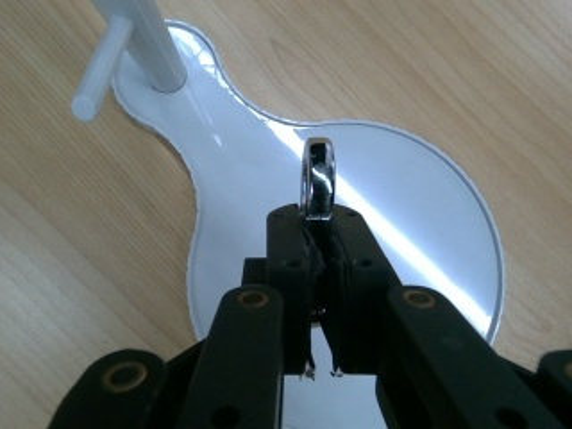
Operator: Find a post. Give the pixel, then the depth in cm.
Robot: column 142, row 42, 15.0 cm
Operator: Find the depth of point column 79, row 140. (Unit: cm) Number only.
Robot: 21.3
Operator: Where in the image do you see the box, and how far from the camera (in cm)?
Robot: No box in this image
